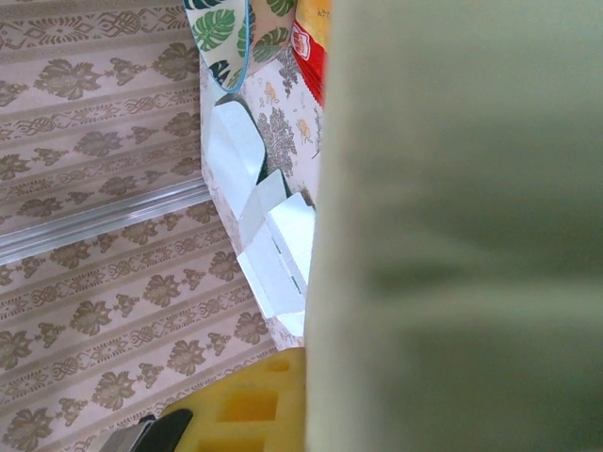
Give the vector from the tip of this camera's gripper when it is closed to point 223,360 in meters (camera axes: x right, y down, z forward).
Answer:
(-0.160, 0.230, 0.632)

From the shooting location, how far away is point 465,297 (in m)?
0.082

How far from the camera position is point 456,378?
6.4 centimetres

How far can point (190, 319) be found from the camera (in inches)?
29.04

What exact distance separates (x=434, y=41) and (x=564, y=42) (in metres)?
0.034

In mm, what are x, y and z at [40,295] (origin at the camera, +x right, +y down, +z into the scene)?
(-497, 131, 687)

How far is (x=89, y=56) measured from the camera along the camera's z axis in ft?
1.405

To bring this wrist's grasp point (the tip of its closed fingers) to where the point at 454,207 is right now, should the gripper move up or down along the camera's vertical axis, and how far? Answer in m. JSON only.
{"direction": "up", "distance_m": 0.041}

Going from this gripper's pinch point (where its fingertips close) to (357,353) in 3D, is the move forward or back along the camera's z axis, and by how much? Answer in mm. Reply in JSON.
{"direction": "back", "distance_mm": 19}

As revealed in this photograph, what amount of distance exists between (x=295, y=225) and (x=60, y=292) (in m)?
0.606

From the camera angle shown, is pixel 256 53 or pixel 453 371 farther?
pixel 256 53

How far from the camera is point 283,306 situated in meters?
0.451

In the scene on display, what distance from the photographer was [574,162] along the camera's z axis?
92 millimetres

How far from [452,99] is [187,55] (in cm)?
46.9

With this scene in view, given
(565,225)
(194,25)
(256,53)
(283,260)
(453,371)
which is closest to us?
(453,371)

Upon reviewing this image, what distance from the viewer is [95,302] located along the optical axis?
70.6cm

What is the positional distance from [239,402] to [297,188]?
0.271 meters

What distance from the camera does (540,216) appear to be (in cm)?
9.2

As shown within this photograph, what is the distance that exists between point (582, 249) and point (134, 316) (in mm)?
763

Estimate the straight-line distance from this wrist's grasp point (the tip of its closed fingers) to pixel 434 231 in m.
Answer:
0.048

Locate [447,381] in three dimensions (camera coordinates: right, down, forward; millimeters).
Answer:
(25, 27, 64)

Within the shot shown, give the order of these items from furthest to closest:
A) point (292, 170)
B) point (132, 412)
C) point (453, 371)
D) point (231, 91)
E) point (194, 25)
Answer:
point (132, 412)
point (292, 170)
point (194, 25)
point (231, 91)
point (453, 371)

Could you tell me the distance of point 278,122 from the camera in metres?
0.321

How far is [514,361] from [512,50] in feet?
0.280

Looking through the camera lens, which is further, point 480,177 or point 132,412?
point 132,412

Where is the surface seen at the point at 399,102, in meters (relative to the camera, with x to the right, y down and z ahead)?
(0.031, -0.040, 0.119)
